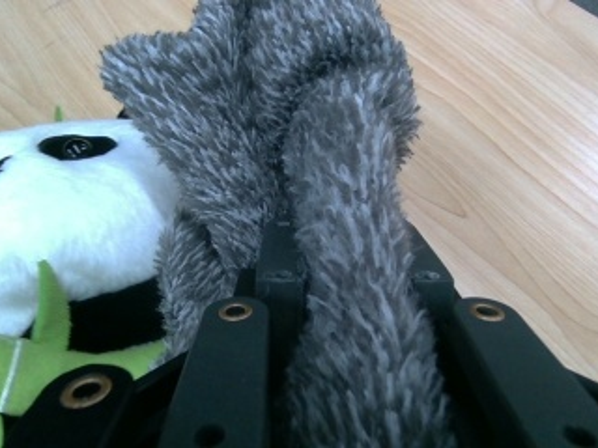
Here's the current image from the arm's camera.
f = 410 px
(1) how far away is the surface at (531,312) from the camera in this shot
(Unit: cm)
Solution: 21.2 centimeters
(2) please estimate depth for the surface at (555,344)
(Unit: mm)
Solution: 205 millimeters
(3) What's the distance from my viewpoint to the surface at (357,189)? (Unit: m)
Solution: 0.086 meters
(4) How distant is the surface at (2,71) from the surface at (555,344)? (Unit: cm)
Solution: 40.0 centimeters
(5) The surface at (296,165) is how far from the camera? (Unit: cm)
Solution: 9.5 centimeters
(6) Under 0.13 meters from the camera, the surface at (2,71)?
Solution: no
